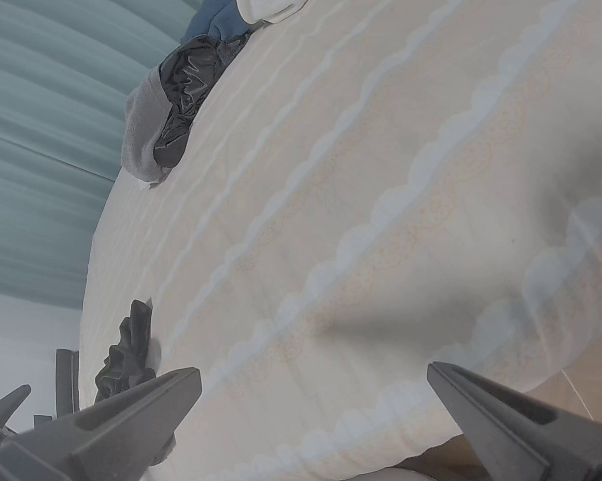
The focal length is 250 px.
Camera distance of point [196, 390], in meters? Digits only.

0.085

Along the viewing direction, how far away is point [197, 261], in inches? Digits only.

9.8

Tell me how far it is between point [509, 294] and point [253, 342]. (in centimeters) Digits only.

15.2

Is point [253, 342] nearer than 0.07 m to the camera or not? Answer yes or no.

No

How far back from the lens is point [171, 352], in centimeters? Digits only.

24.4

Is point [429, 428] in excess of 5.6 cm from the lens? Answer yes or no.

Yes

